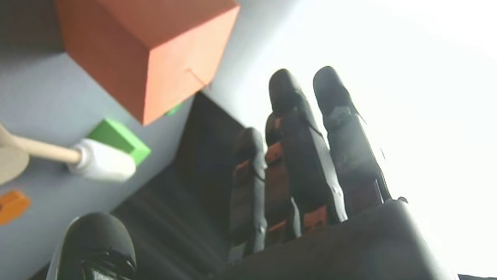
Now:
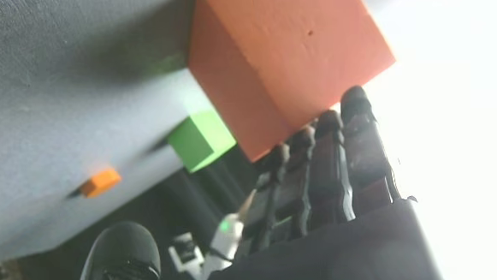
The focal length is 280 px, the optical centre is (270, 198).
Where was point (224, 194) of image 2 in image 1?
[166, 229]
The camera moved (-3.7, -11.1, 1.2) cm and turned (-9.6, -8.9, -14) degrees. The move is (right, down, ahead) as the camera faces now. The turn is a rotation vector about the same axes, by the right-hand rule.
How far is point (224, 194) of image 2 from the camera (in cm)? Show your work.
In image 1: (166, 229)
Lens distortion: small
Corrected for the turn = (166, 229) rotated by (9.6, 8.9, 14) degrees = (214, 162)
Shift in y = 162 − 194 = -32 px
Pixels from centre = 162 − 198 = -36 px
Depth = (focal length × move down − pixels from centre × move ahead) / shift = (280 × (-11.1) − (-36) × 1.2) / (-32) = (-3108 − (-43.2)) / (-32) = -3064.8 / (-32) = 95.8 cm
